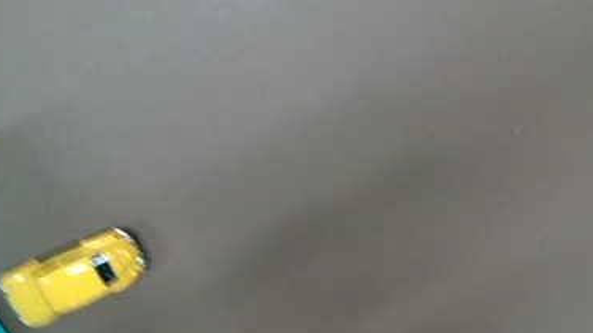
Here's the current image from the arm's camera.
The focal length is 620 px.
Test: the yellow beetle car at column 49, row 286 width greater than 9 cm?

Nope.

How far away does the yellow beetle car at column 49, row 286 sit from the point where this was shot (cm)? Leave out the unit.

46.2

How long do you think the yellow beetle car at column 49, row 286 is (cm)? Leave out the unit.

10.5

